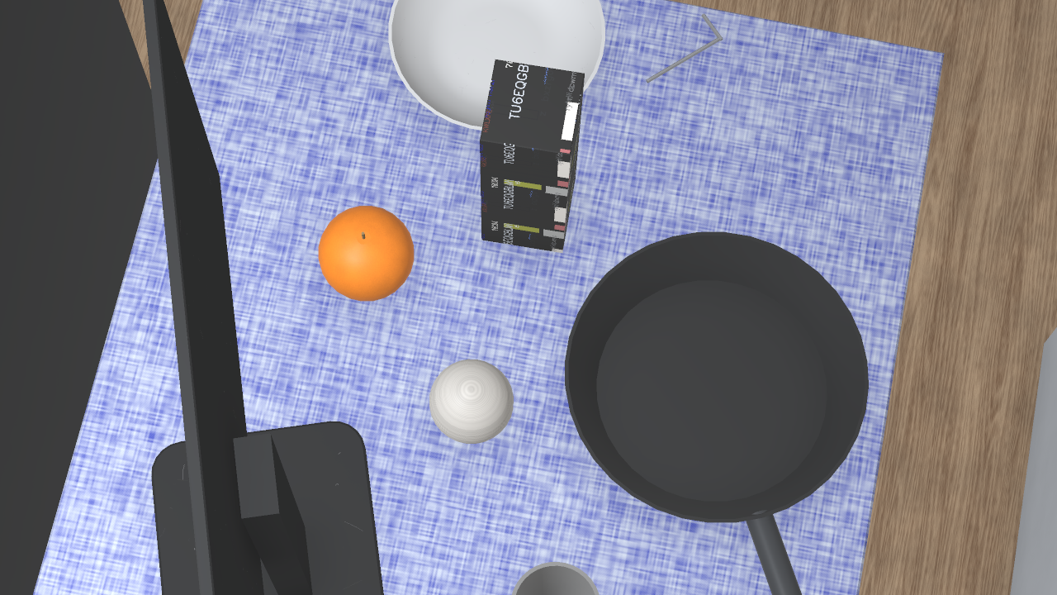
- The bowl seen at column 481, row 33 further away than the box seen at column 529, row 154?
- Yes
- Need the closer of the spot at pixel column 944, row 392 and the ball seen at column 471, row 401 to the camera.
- The ball seen at column 471, row 401
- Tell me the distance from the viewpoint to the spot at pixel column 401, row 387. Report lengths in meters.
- 1.74 m
